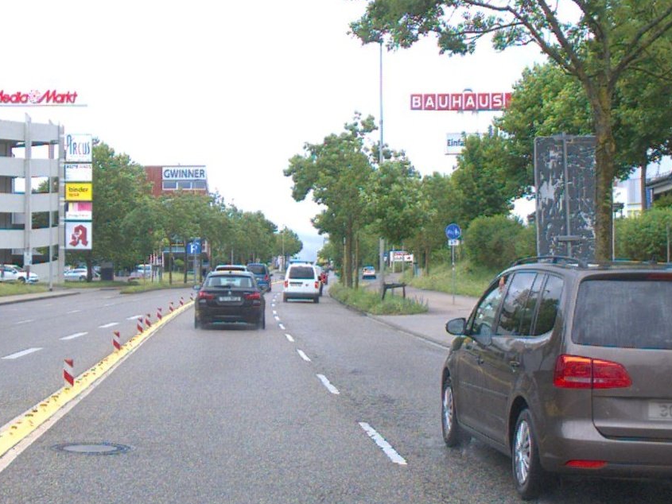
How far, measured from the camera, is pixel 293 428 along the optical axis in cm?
1258

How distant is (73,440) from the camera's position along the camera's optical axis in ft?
37.1

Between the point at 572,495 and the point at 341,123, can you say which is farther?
the point at 341,123

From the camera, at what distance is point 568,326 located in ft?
27.5

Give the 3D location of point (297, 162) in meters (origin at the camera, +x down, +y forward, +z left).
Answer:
(-5.04, 75.98, 2.26)

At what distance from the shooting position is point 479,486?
944 centimetres

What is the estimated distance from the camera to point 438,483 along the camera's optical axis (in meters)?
9.44

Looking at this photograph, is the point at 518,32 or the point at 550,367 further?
the point at 518,32

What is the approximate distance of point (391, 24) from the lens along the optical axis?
65.4 ft

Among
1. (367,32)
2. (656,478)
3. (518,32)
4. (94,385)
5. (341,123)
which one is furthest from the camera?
(341,123)

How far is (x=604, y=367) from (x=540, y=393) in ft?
3.83

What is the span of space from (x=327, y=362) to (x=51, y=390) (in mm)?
6199

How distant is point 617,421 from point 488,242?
68118mm

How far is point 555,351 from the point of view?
28.3 ft

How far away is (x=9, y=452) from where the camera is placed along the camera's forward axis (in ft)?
34.0

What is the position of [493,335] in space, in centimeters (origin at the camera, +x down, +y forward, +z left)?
(64, 1047, -126)

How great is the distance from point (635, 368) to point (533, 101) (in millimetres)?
69031

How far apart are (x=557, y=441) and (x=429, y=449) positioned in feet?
9.94

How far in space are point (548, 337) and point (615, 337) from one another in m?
1.16

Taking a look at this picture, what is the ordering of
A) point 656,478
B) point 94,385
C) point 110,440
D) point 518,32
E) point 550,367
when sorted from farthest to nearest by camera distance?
point 518,32, point 94,385, point 110,440, point 550,367, point 656,478

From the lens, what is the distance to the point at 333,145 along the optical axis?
247 feet

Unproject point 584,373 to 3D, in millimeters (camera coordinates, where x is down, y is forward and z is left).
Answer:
(710, 8013, -1513)

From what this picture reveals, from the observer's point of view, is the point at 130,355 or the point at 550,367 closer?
the point at 550,367
